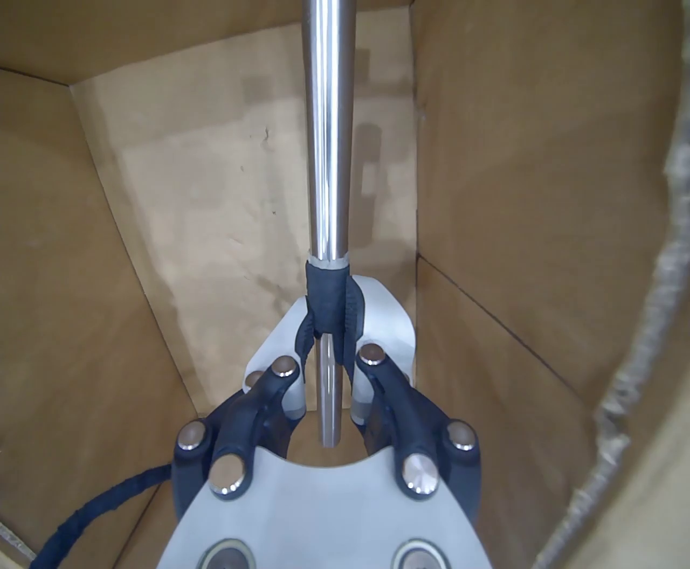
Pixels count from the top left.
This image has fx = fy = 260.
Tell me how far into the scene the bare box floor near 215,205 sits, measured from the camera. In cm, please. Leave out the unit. 18.2
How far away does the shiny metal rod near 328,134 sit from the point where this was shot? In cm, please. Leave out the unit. 8.3
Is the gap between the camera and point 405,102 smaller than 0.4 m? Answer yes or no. yes
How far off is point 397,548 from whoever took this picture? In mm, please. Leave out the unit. 44
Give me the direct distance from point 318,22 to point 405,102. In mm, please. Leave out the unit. 106
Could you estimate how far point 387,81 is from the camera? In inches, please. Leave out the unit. 6.0
